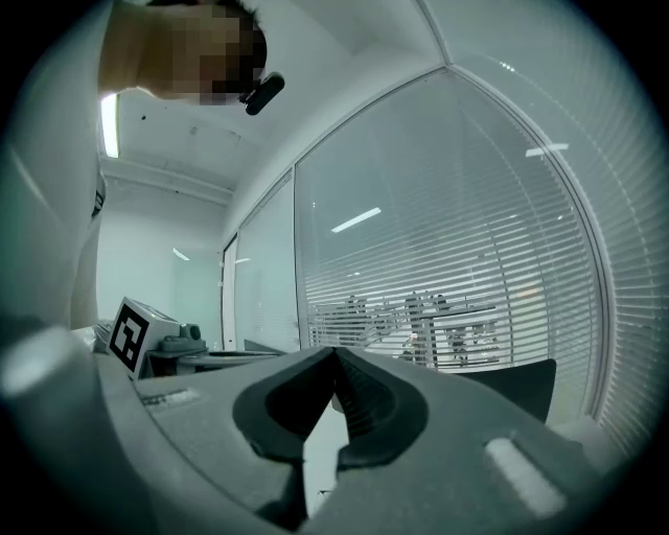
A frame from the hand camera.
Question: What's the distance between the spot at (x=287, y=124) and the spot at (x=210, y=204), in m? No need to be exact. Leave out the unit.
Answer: 1.98

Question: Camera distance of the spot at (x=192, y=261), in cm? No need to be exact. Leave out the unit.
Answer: 192

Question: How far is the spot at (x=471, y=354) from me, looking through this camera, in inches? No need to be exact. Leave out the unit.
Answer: 14

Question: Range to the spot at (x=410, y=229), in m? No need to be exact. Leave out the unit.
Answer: 0.53

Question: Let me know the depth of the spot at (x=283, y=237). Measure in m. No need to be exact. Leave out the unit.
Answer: 1.05

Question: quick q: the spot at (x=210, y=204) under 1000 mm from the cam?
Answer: No

